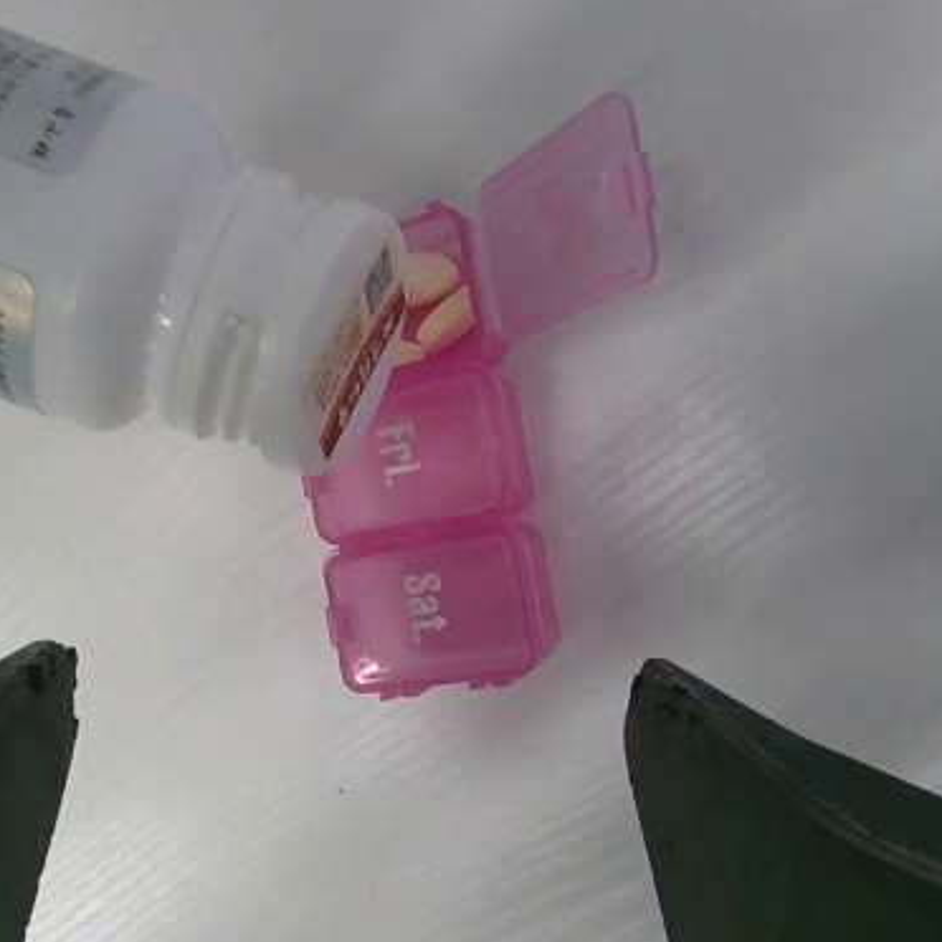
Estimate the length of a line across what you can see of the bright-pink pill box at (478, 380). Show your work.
Actual span ≈ 9.6 cm
Opposite edges: (397, 694), (541, 142)
Apparent span = √((541 - 397)² + (694 - 142)²) = 570 px
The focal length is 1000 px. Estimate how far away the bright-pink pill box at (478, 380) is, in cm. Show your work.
Depth = focal length × actual span / apparent span = 1000 × 9.6 / 570 = 16.8 cm
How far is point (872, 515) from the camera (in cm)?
16.8
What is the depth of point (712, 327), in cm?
17.6
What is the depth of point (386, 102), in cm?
19.7
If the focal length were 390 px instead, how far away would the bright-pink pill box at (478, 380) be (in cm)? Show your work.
Depth = focal length × actual span / apparent span = 390 × 9.6 / 570 = 6.6 cm
